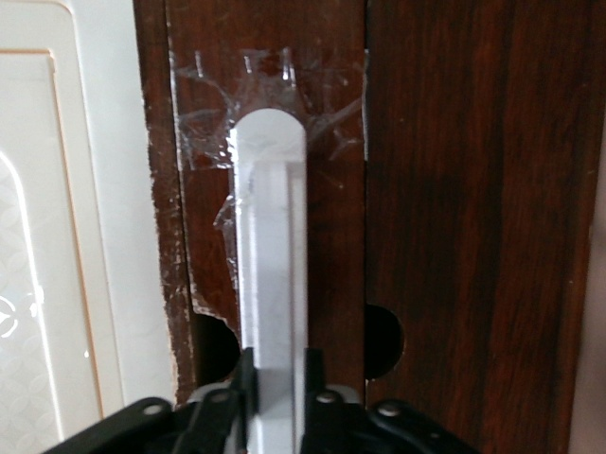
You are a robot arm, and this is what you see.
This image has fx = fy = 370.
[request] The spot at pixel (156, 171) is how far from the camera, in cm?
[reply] 16.3 centimeters
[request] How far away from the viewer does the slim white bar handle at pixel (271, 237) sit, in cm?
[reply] 13.6 centimeters
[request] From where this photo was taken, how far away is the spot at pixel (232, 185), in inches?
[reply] 6.4 inches
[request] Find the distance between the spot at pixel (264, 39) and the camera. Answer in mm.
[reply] 151 millimeters
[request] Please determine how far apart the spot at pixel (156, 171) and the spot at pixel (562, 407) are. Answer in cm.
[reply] 23.9 centimeters
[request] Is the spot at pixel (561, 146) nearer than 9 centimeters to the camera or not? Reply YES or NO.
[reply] NO
